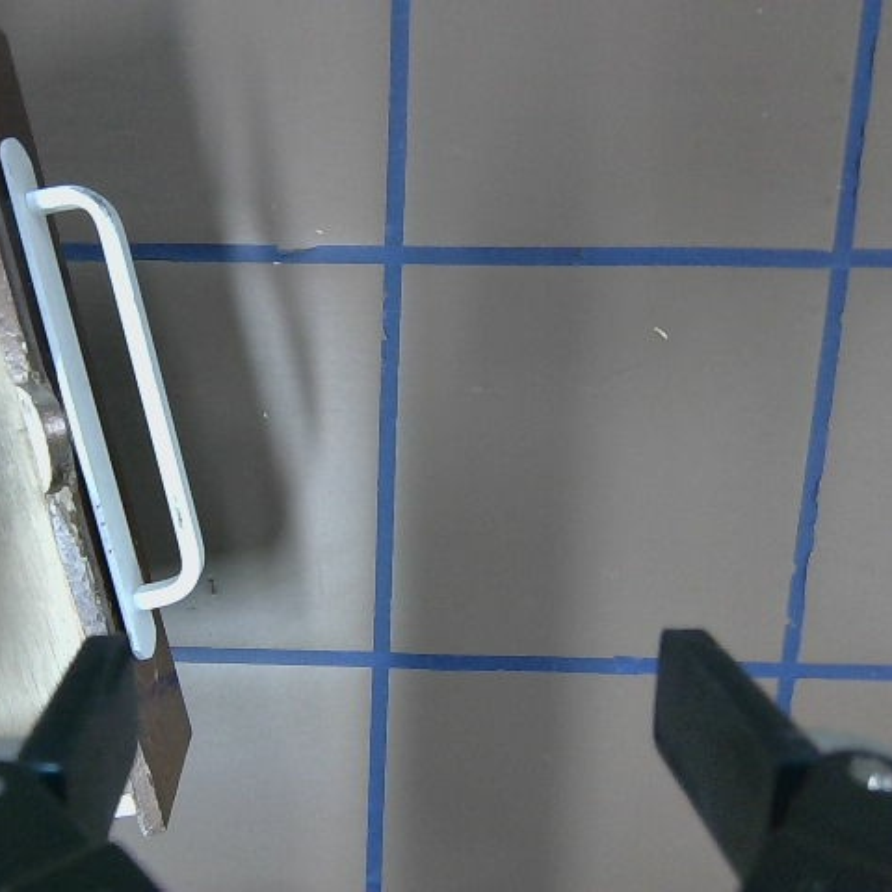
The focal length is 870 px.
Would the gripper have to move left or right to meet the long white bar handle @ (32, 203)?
left
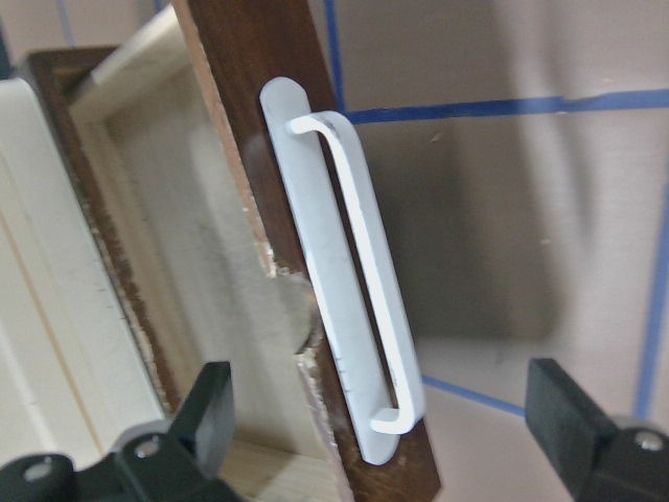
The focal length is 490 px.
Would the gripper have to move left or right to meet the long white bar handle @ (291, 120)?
left
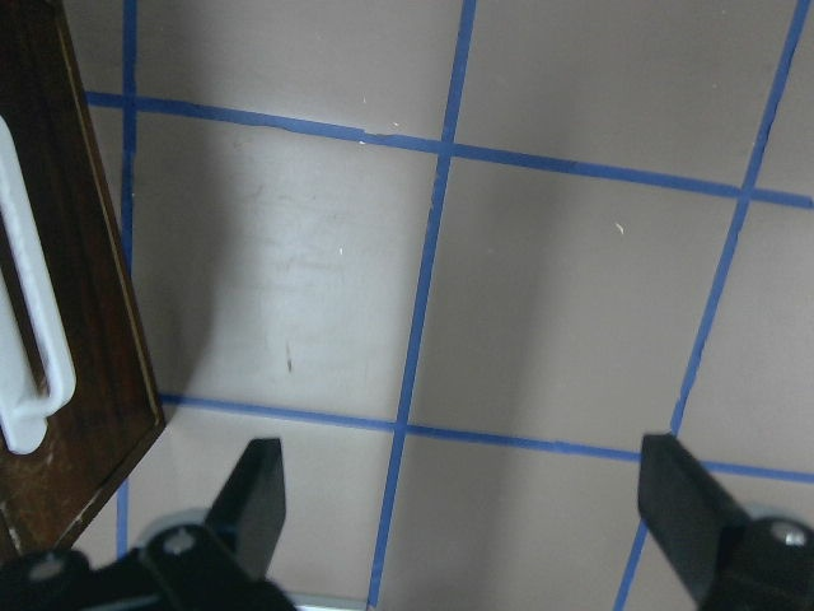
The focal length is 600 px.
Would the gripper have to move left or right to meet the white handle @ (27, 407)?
left
